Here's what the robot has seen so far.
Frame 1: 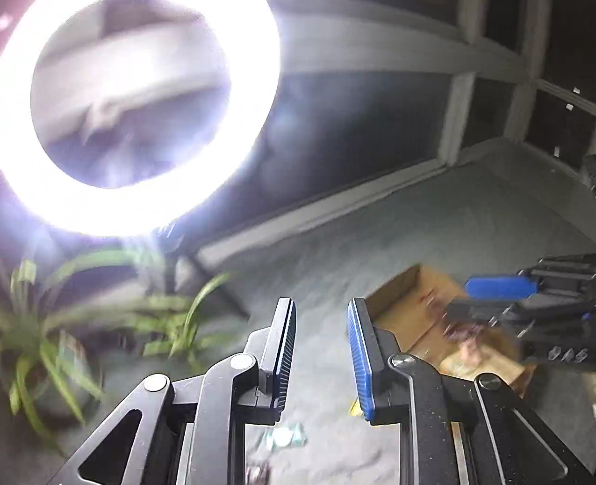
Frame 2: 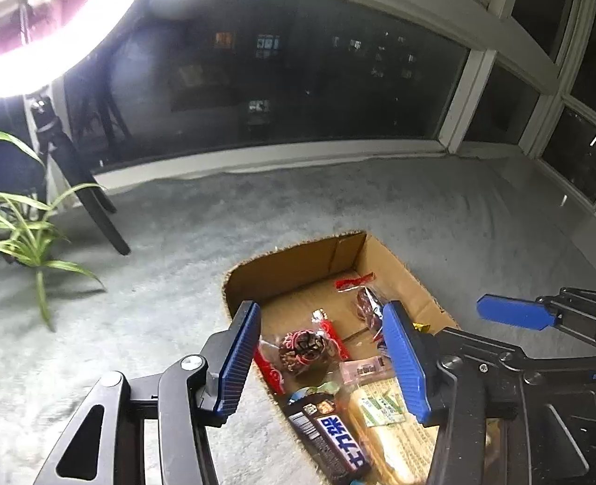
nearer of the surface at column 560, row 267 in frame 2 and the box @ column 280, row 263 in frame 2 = the box @ column 280, row 263 in frame 2
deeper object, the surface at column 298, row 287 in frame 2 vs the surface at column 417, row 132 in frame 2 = the surface at column 417, row 132 in frame 2
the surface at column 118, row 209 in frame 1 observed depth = 9 inches
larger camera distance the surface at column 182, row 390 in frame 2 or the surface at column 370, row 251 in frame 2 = the surface at column 370, row 251 in frame 2
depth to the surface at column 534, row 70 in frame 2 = 23 inches
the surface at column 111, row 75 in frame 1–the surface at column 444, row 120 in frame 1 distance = 34 inches
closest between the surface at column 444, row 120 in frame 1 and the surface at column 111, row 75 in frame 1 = the surface at column 111, row 75 in frame 1
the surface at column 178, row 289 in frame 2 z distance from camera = 11 inches
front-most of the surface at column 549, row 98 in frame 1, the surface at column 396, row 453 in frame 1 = the surface at column 396, row 453 in frame 1
